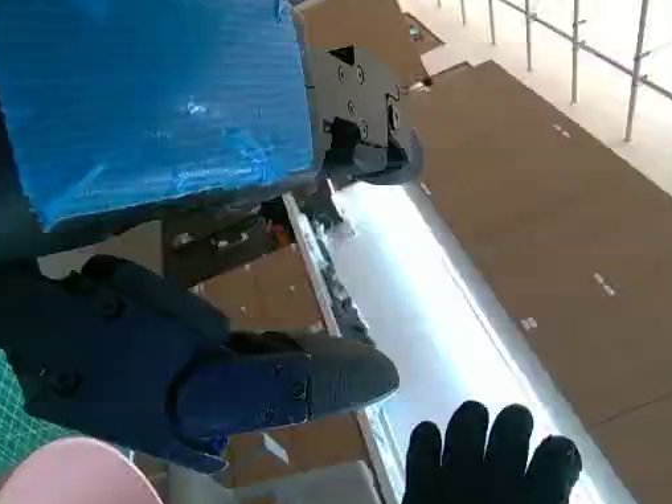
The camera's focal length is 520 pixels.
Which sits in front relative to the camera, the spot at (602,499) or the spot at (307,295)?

the spot at (602,499)

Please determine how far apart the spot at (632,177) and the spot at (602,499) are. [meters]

1.53 metres

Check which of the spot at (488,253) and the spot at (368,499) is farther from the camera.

the spot at (488,253)

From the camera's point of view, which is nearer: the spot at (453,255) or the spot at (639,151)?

the spot at (453,255)

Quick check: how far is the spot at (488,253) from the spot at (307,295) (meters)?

0.88 metres

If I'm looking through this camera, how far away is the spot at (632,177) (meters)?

2.49 metres

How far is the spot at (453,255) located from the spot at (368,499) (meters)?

1.40 metres

